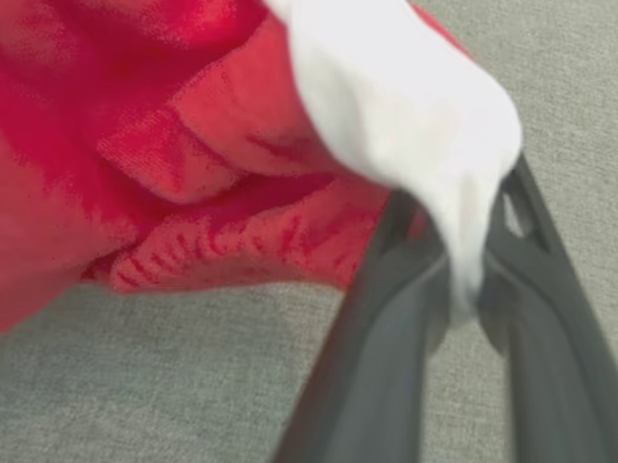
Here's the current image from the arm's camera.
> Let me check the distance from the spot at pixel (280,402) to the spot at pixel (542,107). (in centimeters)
15.9 centimetres.
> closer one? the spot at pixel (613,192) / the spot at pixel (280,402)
The spot at pixel (280,402).
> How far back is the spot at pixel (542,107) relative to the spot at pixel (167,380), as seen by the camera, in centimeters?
6.7 centimetres.
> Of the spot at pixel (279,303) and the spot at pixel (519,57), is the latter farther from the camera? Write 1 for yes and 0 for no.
1
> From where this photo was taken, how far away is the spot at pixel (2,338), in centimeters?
19.9 centimetres.
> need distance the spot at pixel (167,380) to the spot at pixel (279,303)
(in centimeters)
3.6 centimetres.
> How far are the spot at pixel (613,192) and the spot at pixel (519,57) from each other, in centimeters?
7.5 centimetres.
